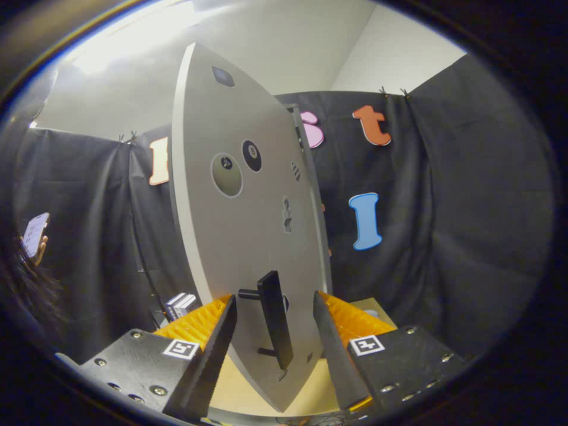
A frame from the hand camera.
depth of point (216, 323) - 0.094 meters
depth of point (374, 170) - 0.829 meters
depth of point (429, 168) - 0.771 meters
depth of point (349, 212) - 0.860 meters
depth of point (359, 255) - 0.869 meters
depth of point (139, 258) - 0.878 meters
